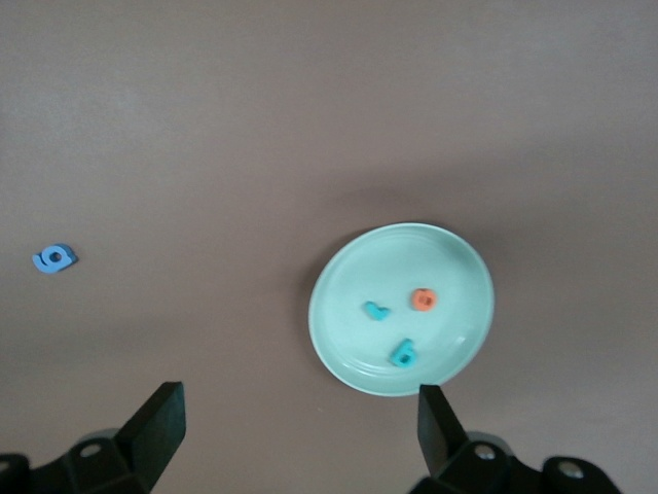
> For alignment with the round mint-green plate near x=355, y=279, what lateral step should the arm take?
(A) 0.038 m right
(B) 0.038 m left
(A)
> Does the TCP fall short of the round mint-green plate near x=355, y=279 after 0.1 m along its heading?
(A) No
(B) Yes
(B)
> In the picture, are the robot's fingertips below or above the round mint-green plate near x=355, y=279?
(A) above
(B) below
(B)
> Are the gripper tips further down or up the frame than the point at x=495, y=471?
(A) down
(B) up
(B)
